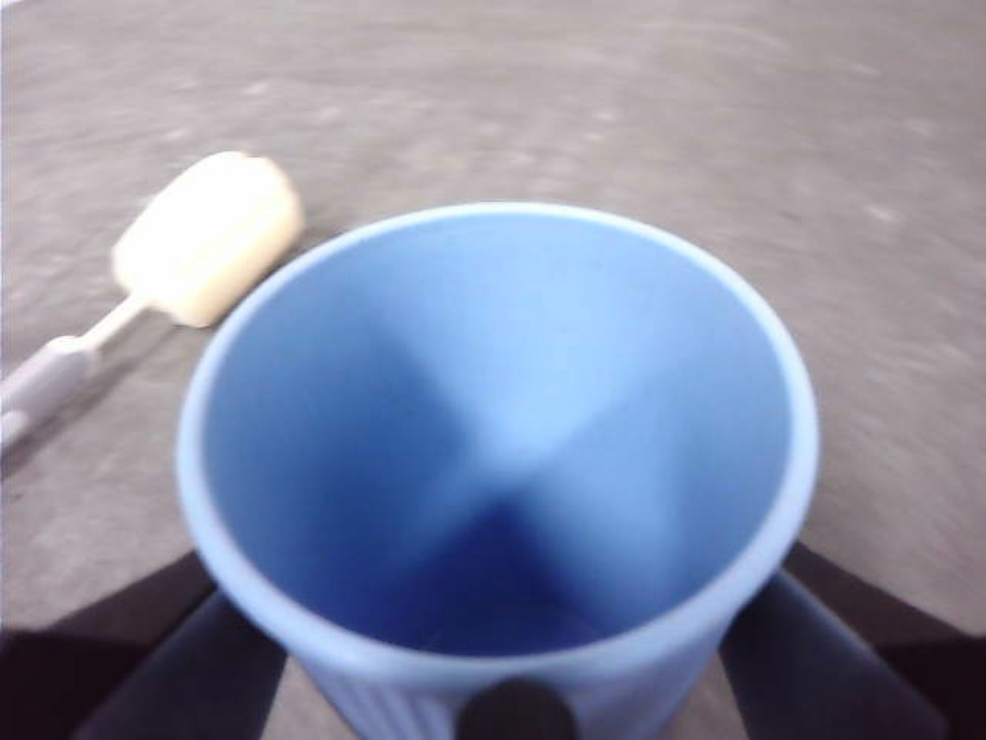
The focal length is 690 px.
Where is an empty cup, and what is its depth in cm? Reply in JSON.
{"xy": [493, 464], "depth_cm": 14.1}
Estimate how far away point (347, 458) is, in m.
0.118
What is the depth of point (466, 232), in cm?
10.9
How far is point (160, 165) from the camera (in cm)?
43.6
